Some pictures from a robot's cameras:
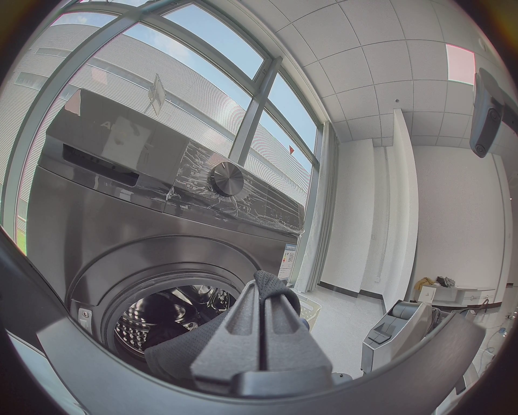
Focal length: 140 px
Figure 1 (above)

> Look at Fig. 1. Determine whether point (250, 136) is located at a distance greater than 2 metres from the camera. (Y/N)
N
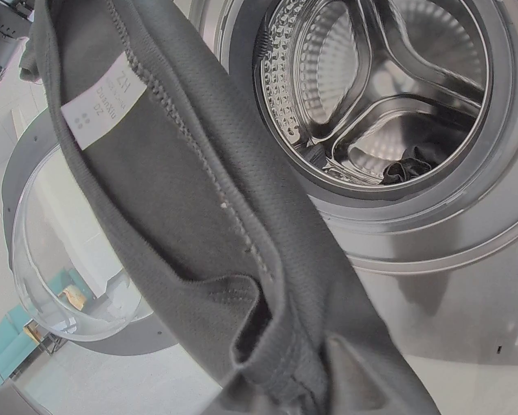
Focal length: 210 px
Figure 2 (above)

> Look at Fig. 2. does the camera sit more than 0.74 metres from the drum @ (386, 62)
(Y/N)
N
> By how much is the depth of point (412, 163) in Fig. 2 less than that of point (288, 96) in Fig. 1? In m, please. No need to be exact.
1.4
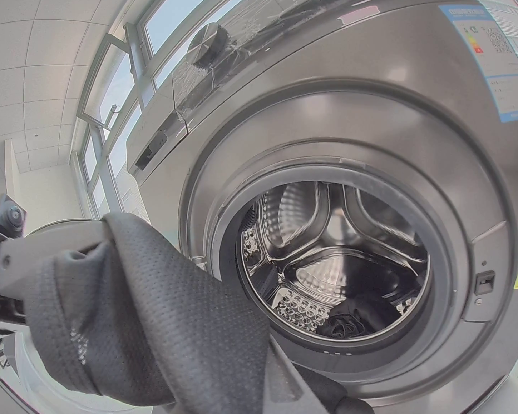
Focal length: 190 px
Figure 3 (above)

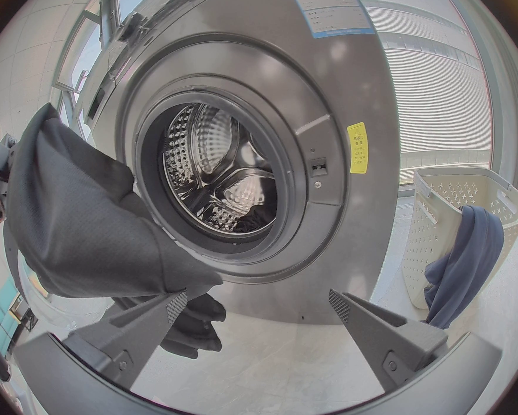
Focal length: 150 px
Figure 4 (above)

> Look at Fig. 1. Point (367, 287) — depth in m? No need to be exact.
1.8
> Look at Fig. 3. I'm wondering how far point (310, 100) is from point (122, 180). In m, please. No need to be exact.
2.5
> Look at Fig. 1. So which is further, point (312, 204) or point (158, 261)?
point (312, 204)
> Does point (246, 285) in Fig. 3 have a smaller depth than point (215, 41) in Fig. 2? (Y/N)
N
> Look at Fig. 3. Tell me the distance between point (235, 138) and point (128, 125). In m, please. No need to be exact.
2.2
